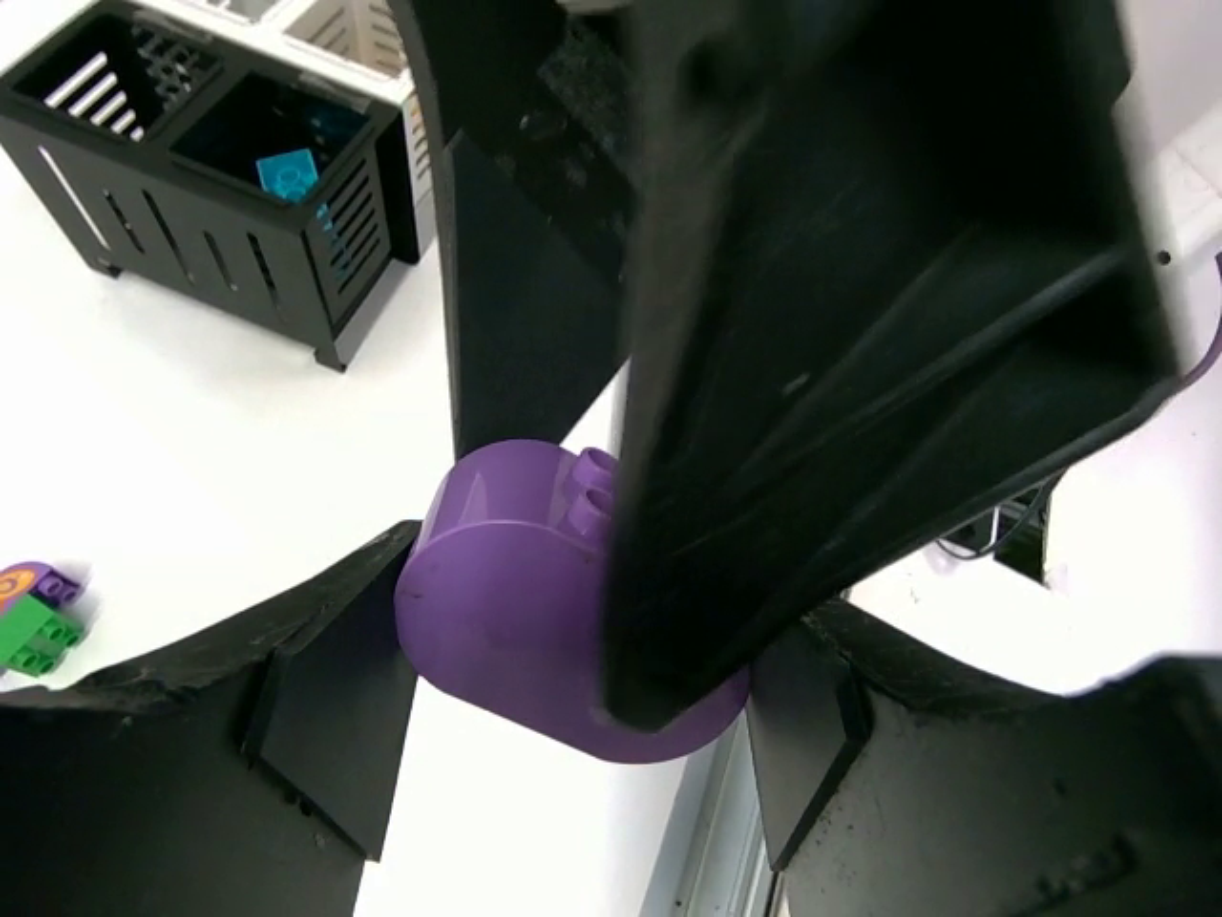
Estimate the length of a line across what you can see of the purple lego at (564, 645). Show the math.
Real span ≈ 6.4 cm
Opposite edges: (454, 464), (636, 763)
Span in pixels = √((636 - 454)² + (763 - 464)²) = 350 px
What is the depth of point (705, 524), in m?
0.083
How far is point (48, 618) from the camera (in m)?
0.368
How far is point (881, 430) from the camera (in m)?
0.085
